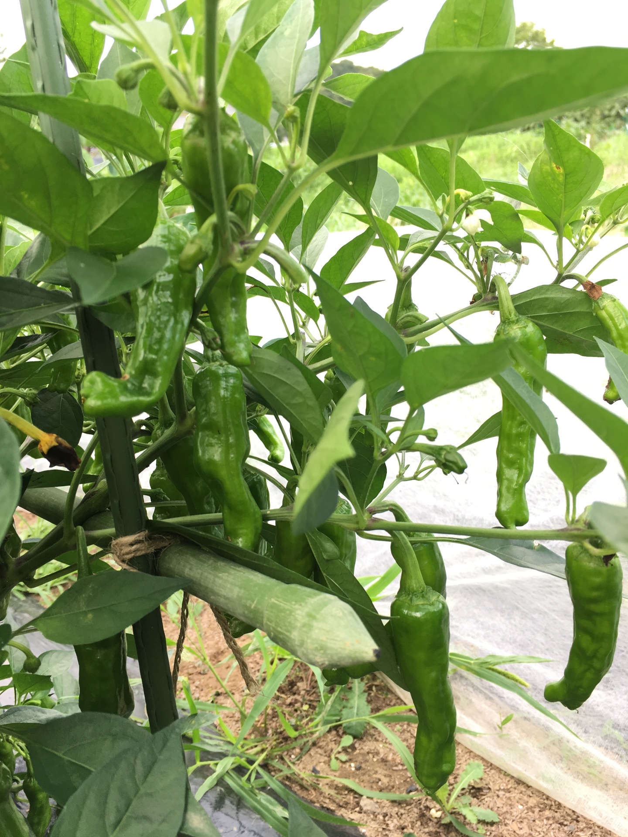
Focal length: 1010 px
Looking at this photo, what's the depth of the large green leaf located at (103,605) (m)?
Answer: 0.385
So how far away from us is the point at (86,115) in this picture (m)?
Answer: 0.325
Judging from the image, how far is the hanging pepper located at (425,665) from the large green leaf located at (103,605) (m)?
Answer: 0.142
Depth to the small green pepper located at (512,418), please. [m]
Answer: 0.452
Say the depth of the brown twine located at (180,640). [m]
Answer: 0.483
In this photo, does the point at (616,202) lie less than 0.82 m from the point the shot was taken from? (Y/N)
Answer: Y
camera to the hanging pepper located at (425,665) distance pls
[m]
Answer: 0.434
Give the depth of the point at (533,308) relative to the camera. [m]
Answer: 0.479
